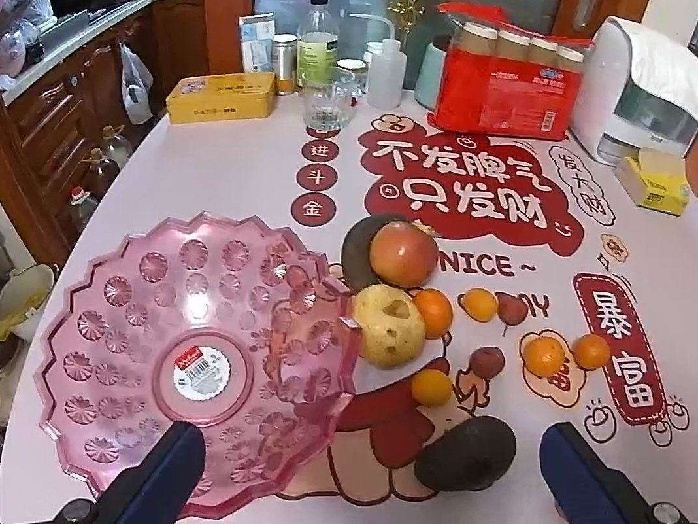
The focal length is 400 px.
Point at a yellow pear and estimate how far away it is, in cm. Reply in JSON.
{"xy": [389, 327], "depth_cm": 32.7}
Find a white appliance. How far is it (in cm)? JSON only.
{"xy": [632, 98], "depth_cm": 53.0}
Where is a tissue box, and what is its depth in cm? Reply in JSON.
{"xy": [655, 186], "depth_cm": 56.6}
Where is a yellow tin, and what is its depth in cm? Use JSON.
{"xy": [222, 98], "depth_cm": 56.7}
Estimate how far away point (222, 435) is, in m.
0.306
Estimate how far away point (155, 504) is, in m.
0.075
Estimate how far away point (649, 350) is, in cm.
41.5
